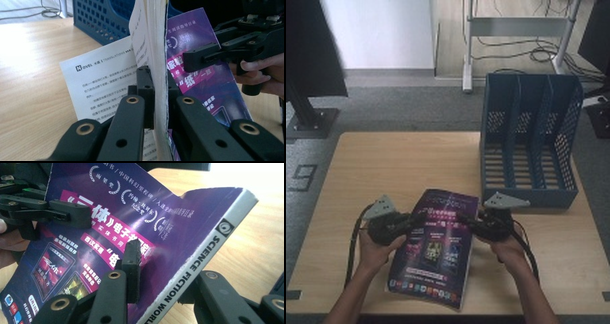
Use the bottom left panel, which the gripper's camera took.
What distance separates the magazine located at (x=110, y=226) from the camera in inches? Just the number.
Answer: 5.8
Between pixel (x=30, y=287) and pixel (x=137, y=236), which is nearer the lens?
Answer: pixel (x=137, y=236)
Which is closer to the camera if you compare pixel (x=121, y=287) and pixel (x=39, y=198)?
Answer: pixel (x=121, y=287)
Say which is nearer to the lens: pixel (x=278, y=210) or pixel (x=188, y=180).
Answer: pixel (x=278, y=210)
